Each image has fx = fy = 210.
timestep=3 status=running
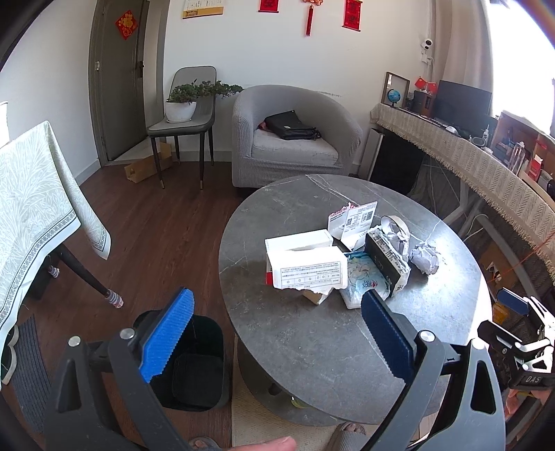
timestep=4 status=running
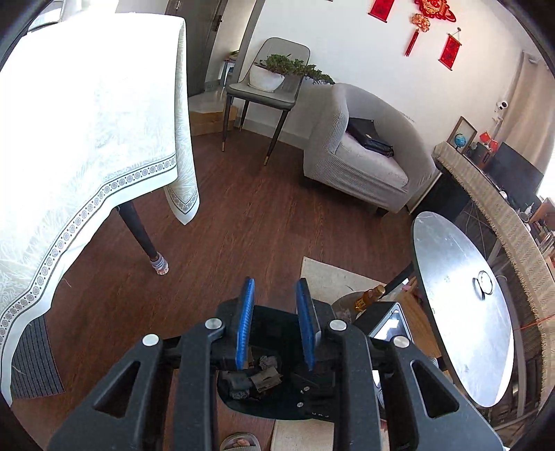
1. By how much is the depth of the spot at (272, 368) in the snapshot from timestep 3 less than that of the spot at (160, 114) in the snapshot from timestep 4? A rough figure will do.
9 cm.
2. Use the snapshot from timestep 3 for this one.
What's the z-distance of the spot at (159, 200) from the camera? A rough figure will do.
About 123 cm.
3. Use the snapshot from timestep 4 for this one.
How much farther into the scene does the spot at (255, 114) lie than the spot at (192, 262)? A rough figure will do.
About 80 cm.
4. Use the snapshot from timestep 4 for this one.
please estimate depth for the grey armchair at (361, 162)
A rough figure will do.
About 102 cm.
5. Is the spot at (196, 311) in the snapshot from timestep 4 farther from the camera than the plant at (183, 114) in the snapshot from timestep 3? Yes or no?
No.
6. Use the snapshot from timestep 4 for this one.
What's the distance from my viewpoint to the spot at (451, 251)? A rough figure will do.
About 34 cm.
